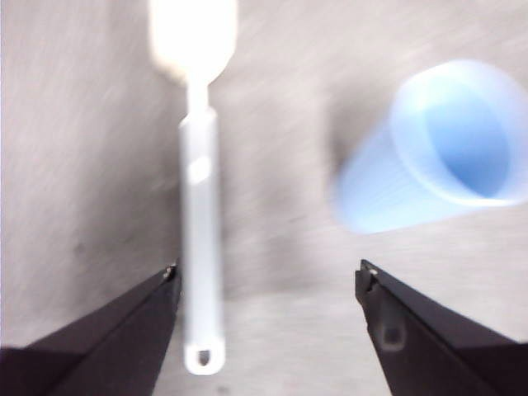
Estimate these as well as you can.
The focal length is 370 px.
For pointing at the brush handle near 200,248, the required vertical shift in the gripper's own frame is down.
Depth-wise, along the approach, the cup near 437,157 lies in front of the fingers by 14.3 cm.
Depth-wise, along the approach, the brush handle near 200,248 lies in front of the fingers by 9.4 cm.
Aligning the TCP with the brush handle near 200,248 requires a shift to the left.
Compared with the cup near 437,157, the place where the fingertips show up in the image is lower.
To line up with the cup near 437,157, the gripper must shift right.
